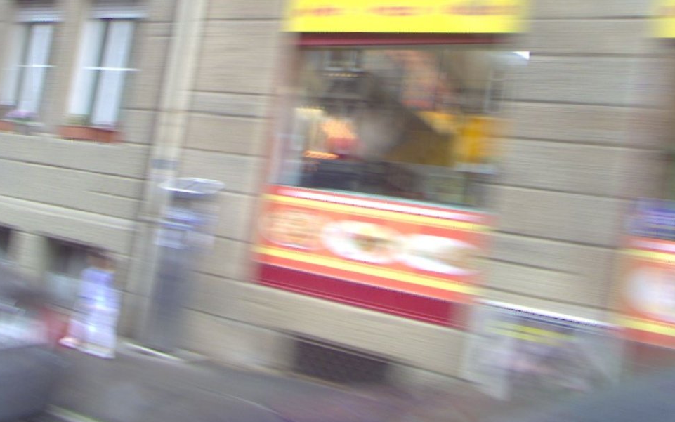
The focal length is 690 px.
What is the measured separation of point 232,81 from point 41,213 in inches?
118

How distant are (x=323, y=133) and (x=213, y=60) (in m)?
2.31

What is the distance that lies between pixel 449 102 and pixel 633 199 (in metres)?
5.28

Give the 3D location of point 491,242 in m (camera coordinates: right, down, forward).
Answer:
(1.26, 0.26, 6.08)

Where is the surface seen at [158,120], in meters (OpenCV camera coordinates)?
(-2.01, -0.98, 7.57)

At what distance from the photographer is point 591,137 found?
5.86 m

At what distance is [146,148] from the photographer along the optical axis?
7692 millimetres

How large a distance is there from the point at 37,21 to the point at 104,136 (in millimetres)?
2273

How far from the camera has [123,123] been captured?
786 centimetres

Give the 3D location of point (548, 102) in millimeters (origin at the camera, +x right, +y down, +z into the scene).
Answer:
(1701, -858, 6028)

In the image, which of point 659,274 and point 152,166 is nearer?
point 659,274

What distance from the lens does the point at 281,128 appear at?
7223 millimetres

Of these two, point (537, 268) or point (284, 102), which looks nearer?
point (537, 268)

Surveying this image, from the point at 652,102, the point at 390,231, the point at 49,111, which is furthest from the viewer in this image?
the point at 49,111

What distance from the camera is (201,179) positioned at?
23.8ft

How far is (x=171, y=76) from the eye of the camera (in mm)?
7512

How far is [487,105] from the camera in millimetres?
10718

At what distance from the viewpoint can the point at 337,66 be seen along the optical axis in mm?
7486

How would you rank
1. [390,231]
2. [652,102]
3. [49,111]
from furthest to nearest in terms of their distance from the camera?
1. [49,111]
2. [390,231]
3. [652,102]

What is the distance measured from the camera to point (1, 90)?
8955mm

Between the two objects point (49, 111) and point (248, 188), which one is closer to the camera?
point (248, 188)

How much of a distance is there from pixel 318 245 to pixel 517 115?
2182mm

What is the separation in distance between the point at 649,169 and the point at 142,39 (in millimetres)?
5354
